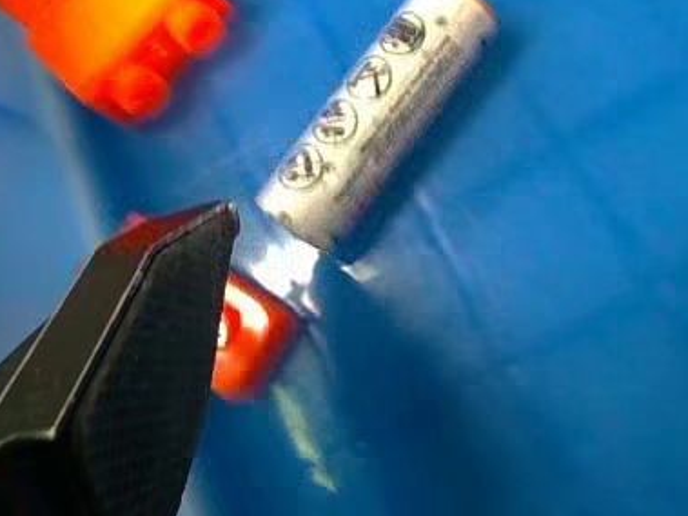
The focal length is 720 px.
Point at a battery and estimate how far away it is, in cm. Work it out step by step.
Position in the image: (387, 102)
Opposite edges: (343, 82), (416, 137)
Apparent size = sqrt((416 - 343)**2 + (137 - 82)**2) = 91 px
True size ~ 1.4 cm
Depth = focal length * true size / apparent size = 720 * 1.4 / 91 = 11.1 cm
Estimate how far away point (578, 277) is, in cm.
10.8
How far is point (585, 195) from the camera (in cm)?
11.1
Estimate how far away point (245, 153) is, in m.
0.128
